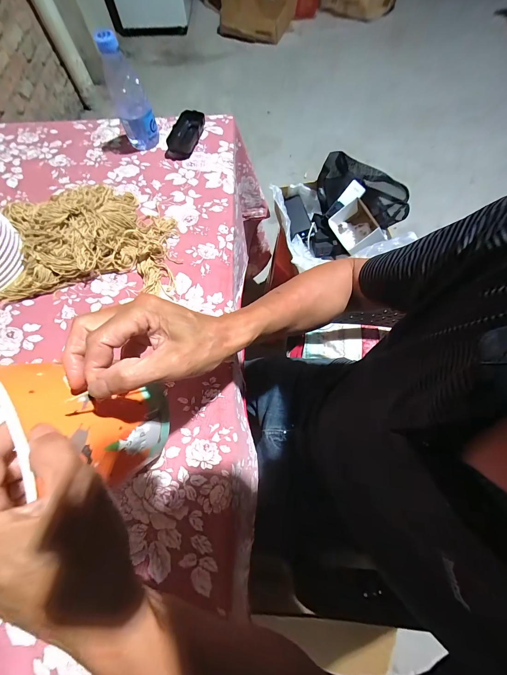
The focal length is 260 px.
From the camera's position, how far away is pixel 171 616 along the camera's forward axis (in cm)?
17.6

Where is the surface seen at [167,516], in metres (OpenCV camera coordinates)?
(-0.106, 0.219, 0.324)

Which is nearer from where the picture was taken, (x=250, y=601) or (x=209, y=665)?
(x=209, y=665)

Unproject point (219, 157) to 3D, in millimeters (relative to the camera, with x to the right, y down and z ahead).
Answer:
(-69, -369, 541)

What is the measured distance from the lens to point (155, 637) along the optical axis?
0.153m

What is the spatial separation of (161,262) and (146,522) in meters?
0.376

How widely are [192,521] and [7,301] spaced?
1.455 feet

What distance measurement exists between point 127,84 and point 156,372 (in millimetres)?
575

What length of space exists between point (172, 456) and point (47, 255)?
369 mm

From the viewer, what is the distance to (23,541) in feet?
0.452

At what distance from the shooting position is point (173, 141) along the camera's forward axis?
1.775ft

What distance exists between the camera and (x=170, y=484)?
13.24 inches

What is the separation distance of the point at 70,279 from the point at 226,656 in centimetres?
49.6

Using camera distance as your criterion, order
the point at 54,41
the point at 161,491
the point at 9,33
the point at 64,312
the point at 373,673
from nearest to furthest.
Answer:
the point at 161,491 → the point at 64,312 → the point at 373,673 → the point at 9,33 → the point at 54,41

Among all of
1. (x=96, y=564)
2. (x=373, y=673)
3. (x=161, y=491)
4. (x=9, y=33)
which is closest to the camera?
(x=96, y=564)

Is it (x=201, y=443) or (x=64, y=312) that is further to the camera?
(x=64, y=312)

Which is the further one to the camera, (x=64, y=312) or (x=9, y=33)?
(x=9, y=33)

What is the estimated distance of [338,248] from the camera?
72.0 cm

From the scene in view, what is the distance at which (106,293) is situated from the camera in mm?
435

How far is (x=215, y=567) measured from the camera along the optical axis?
308 mm

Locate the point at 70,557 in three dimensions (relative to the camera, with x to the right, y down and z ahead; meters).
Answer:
(-0.100, 0.120, 0.144)

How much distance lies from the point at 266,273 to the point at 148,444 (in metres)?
1.106

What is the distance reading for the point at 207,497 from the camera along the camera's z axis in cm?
33.1
